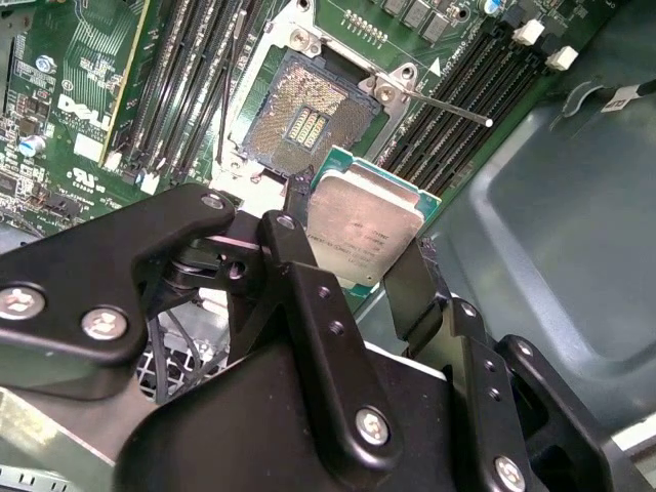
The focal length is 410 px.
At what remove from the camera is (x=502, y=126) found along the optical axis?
20.4 cm

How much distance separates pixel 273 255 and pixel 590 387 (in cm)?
10.2

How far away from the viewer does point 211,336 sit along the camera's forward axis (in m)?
0.32

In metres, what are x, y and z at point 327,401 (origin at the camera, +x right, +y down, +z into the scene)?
(0.000, 0.025, 0.064)

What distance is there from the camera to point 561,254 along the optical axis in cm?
15.4

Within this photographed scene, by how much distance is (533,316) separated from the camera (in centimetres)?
15.1

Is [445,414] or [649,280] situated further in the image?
[649,280]

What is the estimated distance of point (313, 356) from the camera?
0.07 meters

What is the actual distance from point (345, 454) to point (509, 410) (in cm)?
4.5

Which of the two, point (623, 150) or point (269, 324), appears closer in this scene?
point (269, 324)

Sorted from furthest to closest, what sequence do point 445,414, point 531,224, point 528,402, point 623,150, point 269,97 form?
point 269,97 → point 531,224 → point 623,150 → point 528,402 → point 445,414

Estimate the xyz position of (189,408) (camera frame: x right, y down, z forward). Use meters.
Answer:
(-0.020, 0.024, 0.060)

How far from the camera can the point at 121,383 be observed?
6.2 cm

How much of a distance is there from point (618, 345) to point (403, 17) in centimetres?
14.9

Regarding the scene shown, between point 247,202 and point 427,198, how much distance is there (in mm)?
104

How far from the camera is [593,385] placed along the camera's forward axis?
11.9 cm

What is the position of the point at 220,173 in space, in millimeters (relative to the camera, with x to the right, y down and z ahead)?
(-56, -36, 214)

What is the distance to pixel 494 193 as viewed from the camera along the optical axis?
0.21 metres

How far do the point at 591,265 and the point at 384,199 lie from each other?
0.249 ft

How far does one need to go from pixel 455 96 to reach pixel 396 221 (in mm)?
87

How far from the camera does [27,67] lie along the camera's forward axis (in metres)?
0.19

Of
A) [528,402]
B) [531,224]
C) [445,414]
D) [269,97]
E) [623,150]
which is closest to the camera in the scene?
[445,414]

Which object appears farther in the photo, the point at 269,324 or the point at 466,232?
the point at 466,232
